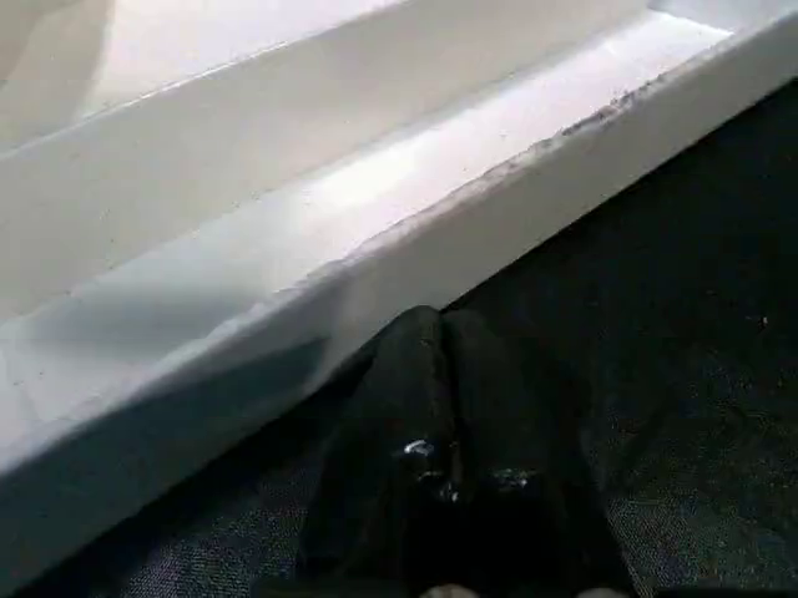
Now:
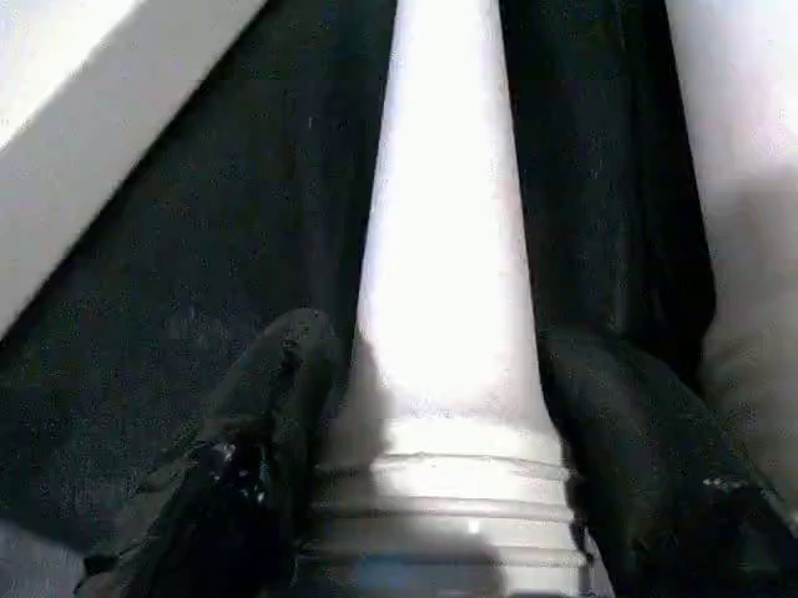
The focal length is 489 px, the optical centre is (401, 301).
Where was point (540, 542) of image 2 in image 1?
out of view
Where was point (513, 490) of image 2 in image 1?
out of view
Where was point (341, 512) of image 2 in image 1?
moved
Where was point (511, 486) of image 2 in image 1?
out of view
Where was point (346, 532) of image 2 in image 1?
moved
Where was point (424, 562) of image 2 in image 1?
out of view
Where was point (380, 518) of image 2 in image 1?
out of view
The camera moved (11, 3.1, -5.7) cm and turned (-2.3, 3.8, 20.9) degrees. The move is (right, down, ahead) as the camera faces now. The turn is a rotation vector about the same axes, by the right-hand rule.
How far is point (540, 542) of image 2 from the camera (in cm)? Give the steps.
In image 1: out of view, so can't triangulate
Estimated depth ≈ 7.2 cm
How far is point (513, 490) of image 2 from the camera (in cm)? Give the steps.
In image 1: out of view, so can't triangulate
Estimated depth ≈ 7.4 cm
